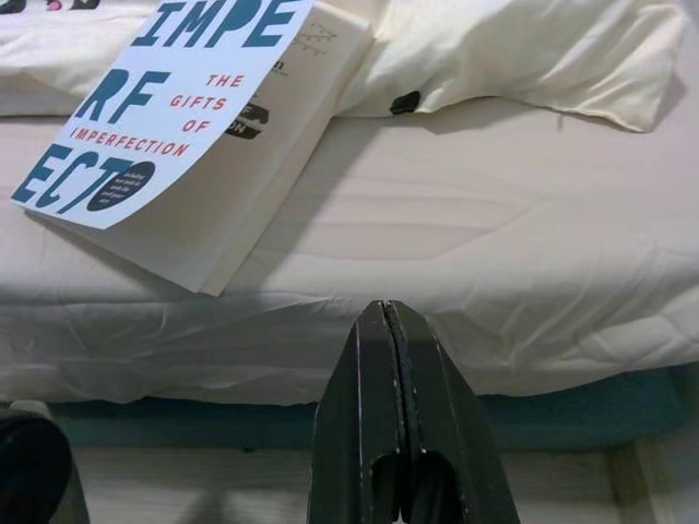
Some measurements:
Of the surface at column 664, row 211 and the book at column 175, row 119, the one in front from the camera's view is the book at column 175, row 119.
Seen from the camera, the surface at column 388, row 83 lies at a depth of 0.272 m.
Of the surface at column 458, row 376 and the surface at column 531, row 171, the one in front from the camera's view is the surface at column 458, row 376.
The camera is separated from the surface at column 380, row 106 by 0.283 m.
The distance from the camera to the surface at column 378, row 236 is 0.250 m.
